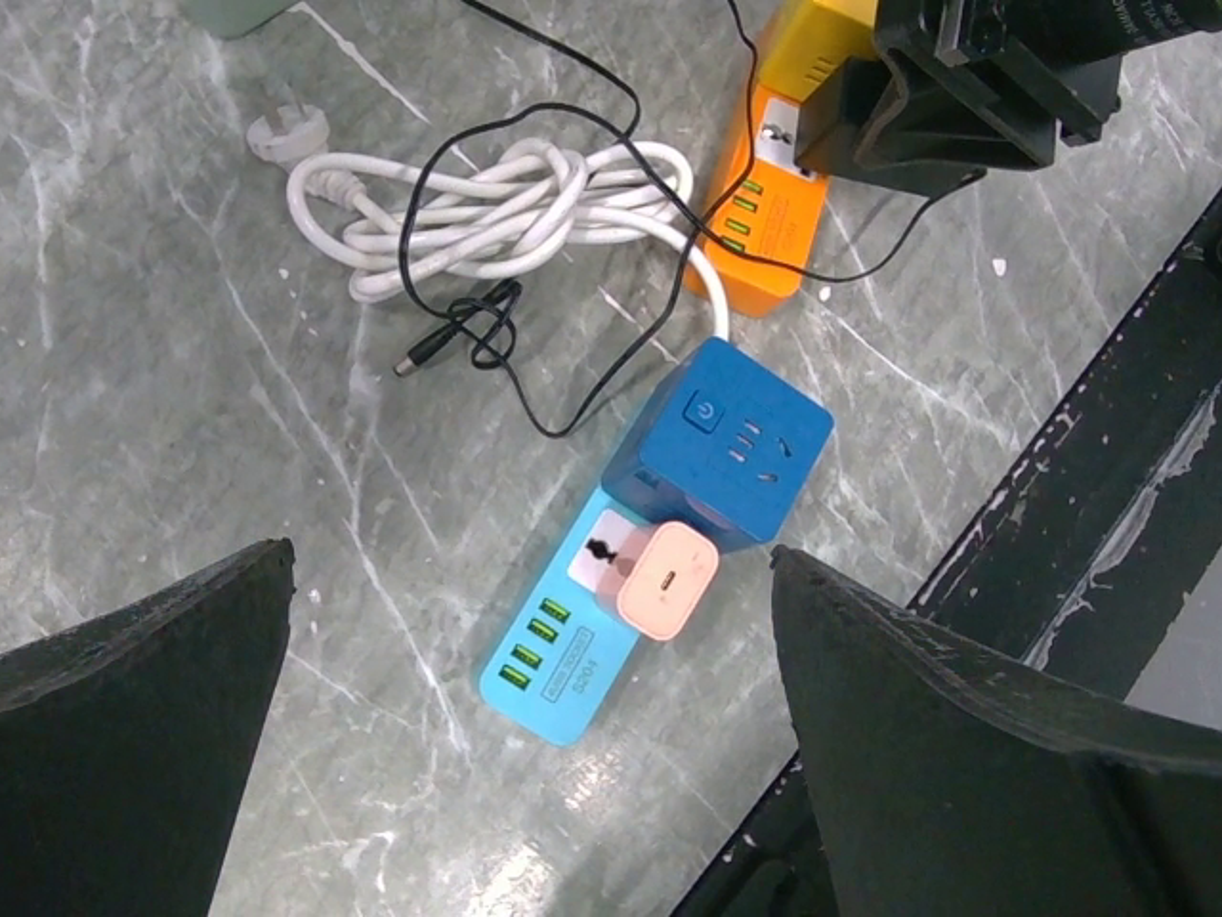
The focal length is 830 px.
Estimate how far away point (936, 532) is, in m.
0.414
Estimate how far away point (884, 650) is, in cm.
9.6
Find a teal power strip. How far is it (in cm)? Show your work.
Location: (568, 640)
Edges: (534, 591), (631, 648)
Apparent span = √((631 − 534)² + (648 − 591)²) = 113 px
Real span ≈ 4.7 cm
Distance from the camera = focal length × real span ÷ apparent span = 830 × 4.7 ÷ 113 = 34.5 cm
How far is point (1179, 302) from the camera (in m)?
0.461
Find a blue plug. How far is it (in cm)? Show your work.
Location: (709, 469)
Edges: (679, 521), (770, 373)
Apparent span = √((770 − 679)² + (521 − 373)²) = 174 px
Real span ≈ 6.5 cm
Distance from the camera = focal length × real span ÷ apparent span = 830 × 6.5 ÷ 174 = 31.0 cm
